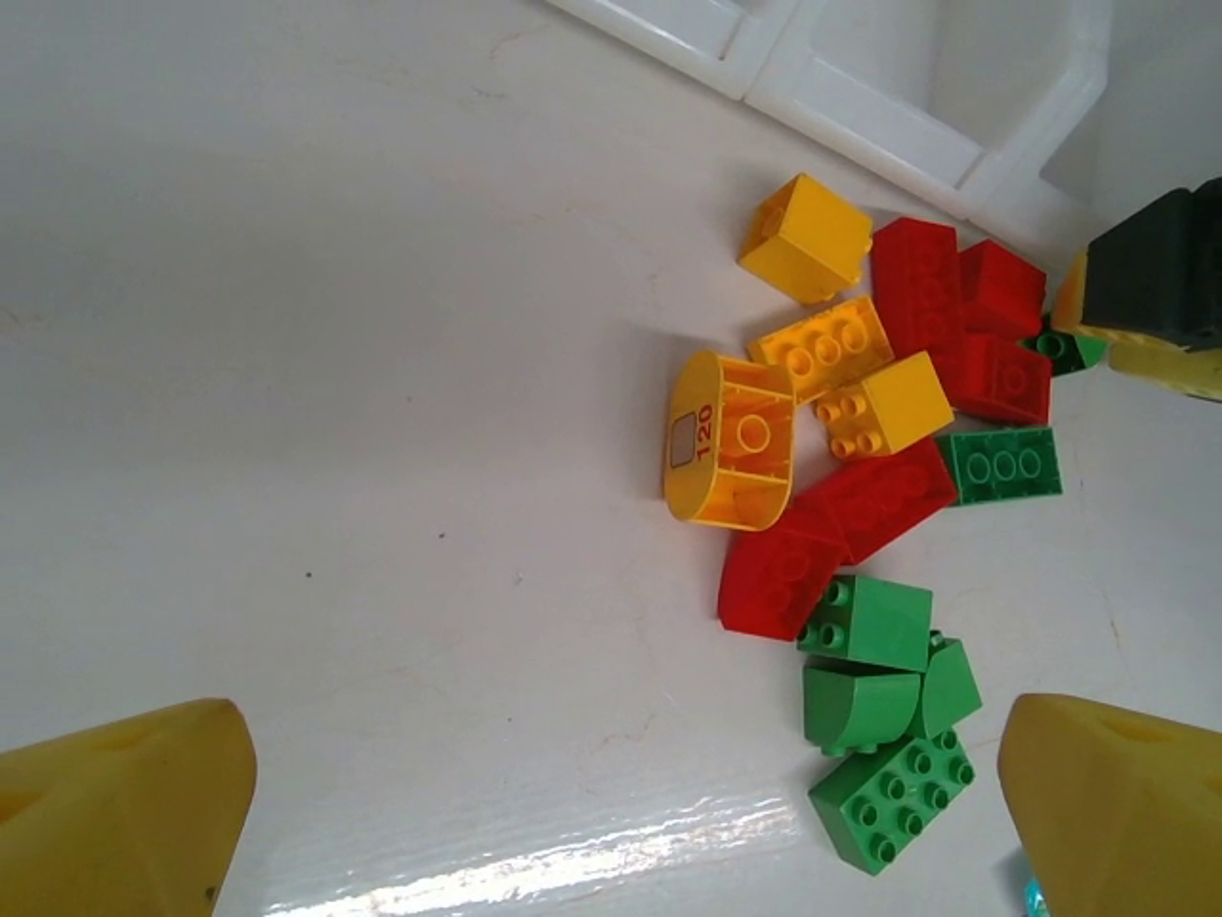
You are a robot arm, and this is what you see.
Edge to edge, the red lego @ x=778, y=568 spans 1.5 inches.
The object referred to as the small green plastic brick @ x=875, y=803 is roughly 2.5 inches long.
The width of the small green plastic brick @ x=875, y=803 is 1.4 inches.
In camera coordinates, the small green plastic brick @ x=875, y=803 has a depth of 11.2 inches.
